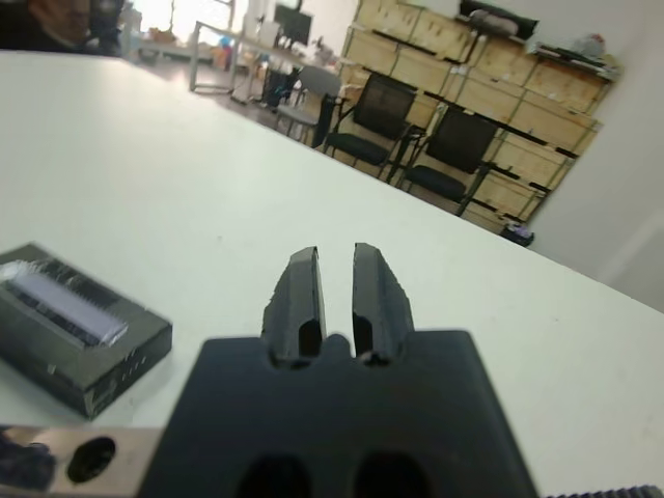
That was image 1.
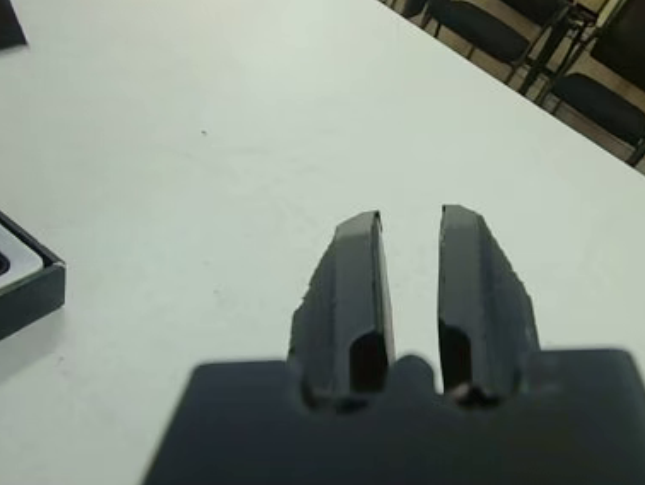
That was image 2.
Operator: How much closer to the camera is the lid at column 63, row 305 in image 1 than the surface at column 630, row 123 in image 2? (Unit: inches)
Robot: 75.0 inches
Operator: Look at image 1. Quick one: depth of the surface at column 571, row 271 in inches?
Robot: 22.5 inches
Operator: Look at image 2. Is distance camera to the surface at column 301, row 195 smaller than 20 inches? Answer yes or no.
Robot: yes
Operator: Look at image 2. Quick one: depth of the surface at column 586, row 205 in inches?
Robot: 16.2 inches
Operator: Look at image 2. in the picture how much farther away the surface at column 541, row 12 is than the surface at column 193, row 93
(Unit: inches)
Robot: 81.8 inches
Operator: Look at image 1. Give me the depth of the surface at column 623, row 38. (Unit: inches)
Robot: 89.0 inches
